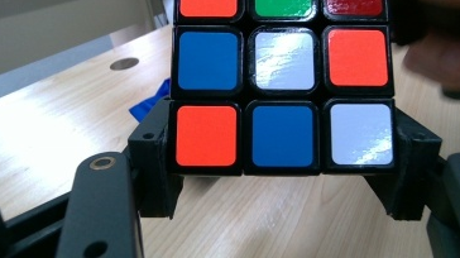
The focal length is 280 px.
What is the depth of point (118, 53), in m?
0.51
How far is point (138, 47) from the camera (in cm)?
53.1
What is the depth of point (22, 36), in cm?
130.1
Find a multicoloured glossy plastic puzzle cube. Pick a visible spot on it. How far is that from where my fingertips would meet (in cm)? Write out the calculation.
Where the fingertips would meet: pixel (265, 111), depth ≈ 11.2 cm
Multicoloured glossy plastic puzzle cube: pixel (283, 80), depth ≈ 7.8 cm
Forward = object depth - fingertip depth = 7.8 - 11.2 = -3.4 cm
Right of the fingertips ≈ 0.2 cm
Down from the fingertips ≈ -0.9 cm
Total distance = √(forward² + right² + down²) = √((-3.4)² + 0.2² + (-0.9)²) = 3.5 cm
